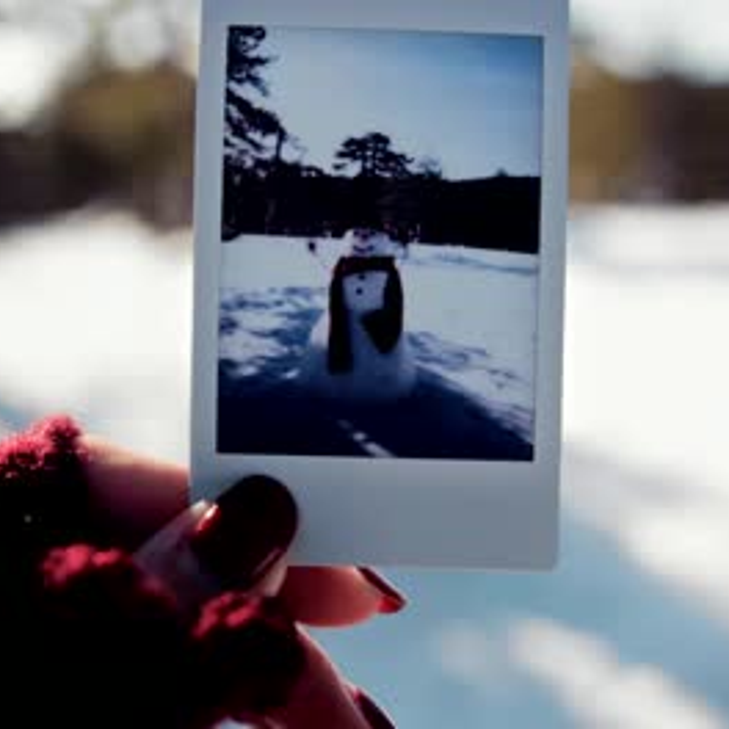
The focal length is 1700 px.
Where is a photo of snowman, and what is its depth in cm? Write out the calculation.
Pixel: (382, 244)
Edge pixels: (376, 454), (382, 34)
Apparent size = √((382 - 376)² + (454 - 34)²) = 420 px
Actual size ≈ 6.1 cm
Depth = focal length · actual size / apparent size = 1700 · 6.1 / 420 = 24.7 cm
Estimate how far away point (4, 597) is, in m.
0.22
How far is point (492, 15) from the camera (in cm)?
24.7
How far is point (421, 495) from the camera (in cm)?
24.7
